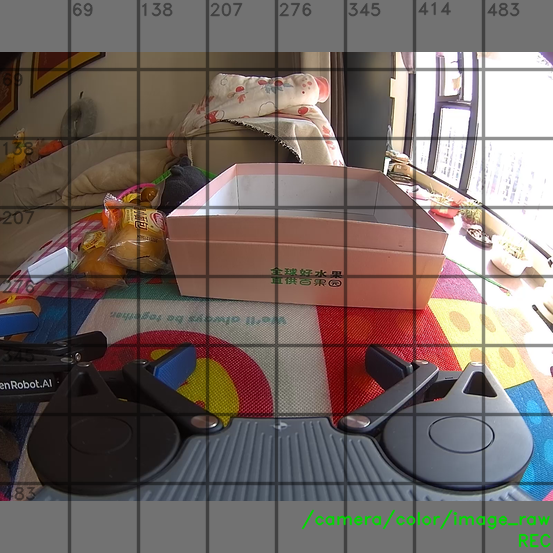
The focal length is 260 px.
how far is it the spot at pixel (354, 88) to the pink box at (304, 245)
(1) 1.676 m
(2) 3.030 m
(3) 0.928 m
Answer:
(3)
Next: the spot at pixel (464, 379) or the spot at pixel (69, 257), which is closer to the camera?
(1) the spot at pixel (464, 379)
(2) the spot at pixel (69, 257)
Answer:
(1)
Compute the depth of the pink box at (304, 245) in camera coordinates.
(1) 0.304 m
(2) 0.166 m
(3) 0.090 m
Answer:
(2)
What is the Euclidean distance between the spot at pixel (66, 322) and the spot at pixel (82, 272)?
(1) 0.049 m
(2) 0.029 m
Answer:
(1)
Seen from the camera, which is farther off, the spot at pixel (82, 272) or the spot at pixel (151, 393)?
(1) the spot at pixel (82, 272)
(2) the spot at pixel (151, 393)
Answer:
(1)
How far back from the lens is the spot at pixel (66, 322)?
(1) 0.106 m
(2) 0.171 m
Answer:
(2)
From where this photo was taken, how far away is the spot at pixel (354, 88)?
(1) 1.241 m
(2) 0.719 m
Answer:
(2)
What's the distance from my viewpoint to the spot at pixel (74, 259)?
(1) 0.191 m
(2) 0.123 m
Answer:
(1)
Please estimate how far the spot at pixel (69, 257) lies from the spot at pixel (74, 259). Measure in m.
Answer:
0.012 m
